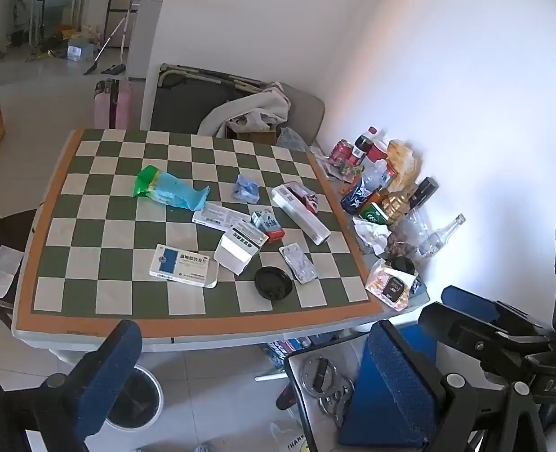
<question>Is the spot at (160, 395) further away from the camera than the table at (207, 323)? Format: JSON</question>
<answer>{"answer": true}</answer>
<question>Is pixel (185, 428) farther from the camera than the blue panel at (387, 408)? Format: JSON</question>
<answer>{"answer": true}</answer>
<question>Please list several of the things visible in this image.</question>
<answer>Table, bottles, small packages, black round object, bucket, suitcase</answer>
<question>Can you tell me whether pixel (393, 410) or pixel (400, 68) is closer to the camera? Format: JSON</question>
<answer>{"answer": "pixel (393, 410)"}</answer>
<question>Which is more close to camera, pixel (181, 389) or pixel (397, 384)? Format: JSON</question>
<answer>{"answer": "pixel (397, 384)"}</answer>
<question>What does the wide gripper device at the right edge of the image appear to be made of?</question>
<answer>It appears to be made of black plastic or a similar rigid material.</answer>
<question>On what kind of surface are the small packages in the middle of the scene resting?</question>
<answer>They are resting on a tabletop with a dark green and white checkered pattern and a brown border.</answer>
